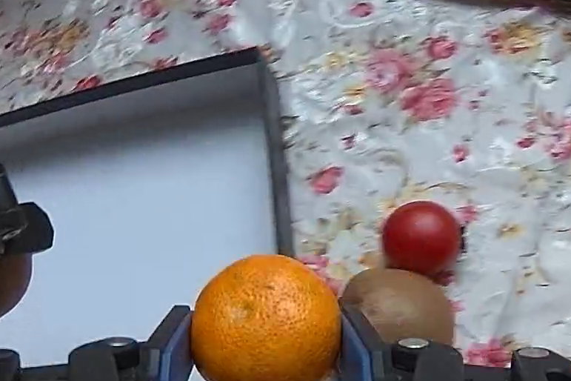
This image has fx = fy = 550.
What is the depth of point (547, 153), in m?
0.24
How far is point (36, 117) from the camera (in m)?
0.30
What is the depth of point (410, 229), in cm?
23.1
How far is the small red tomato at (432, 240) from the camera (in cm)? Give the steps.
Actual size ≈ 3.6 cm
Endpoints: (382, 226), (461, 249)
Apparent size = √((461 − 382)² + (249 − 226)²) = 82 px
Distance = focal length × actual size ÷ apparent size = 550 × 3.6 ÷ 82 = 24.1 cm
